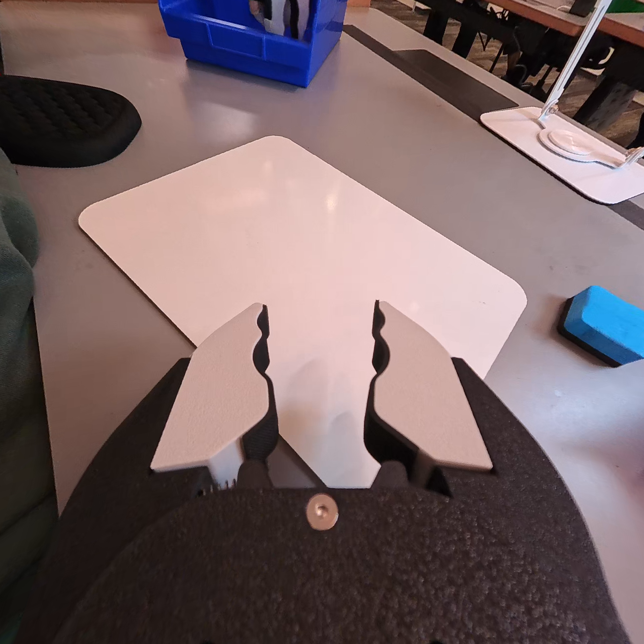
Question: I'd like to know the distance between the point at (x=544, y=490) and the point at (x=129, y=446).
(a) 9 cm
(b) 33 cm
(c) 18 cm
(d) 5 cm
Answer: (a) 9 cm

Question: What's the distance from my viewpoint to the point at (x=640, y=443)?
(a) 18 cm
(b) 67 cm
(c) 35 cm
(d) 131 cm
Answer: (a) 18 cm

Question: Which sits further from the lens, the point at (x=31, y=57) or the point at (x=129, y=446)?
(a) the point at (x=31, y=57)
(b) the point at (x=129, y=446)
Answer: (a) the point at (x=31, y=57)

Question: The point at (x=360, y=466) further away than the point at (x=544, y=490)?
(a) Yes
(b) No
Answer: (a) Yes

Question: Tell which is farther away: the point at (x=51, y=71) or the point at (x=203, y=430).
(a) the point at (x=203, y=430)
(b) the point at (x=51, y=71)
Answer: (b) the point at (x=51, y=71)

